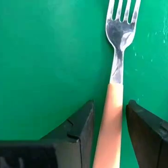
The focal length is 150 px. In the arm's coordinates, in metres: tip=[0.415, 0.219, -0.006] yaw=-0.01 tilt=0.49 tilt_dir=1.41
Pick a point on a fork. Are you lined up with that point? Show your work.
Fork: pixel (116, 42)
Spot straight below the gripper: (113, 109)
Error right in the picture: about 0.002 m
Error up in the picture: about 0.046 m
Picture right, in the arm's axes = (cos(yaw), sin(yaw)) = (cos(-0.01), sin(-0.01)) = (1.000, -0.010)
Picture up, in the arm's axes = (-sin(yaw), cos(yaw)) = (0.010, 1.000)
Move = error right * picture right + error up * picture up = 0.002 * (1.000, -0.010) + 0.046 * (0.010, 1.000) = (0.002, 0.046) m
Goal = tip + move = (0.415, 0.219) + (0.002, 0.046) = (0.417, 0.265) m
Length of the move = sqrt(0.002^2 + 0.046^2) = 0.046 m
Lined up (within 0.02 m)? 0.046 >= 0.02, so no
